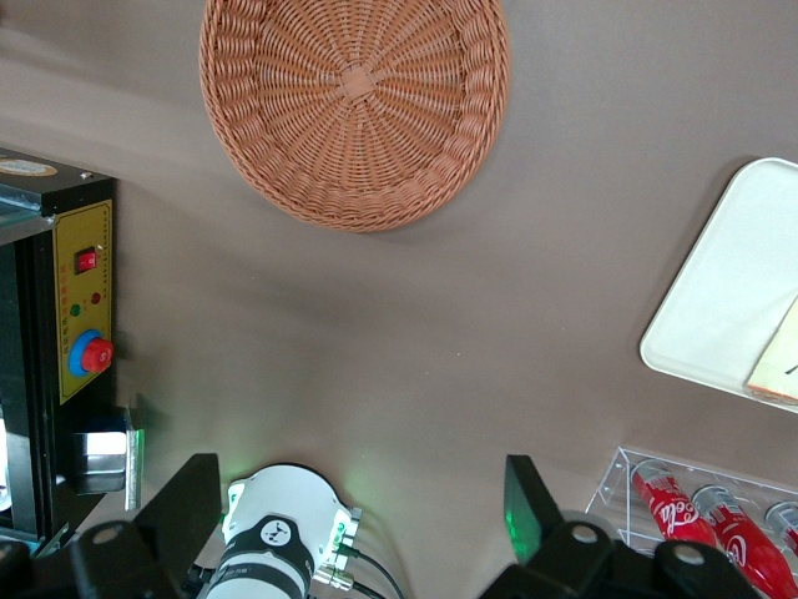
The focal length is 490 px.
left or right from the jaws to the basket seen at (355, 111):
left
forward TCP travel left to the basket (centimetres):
38
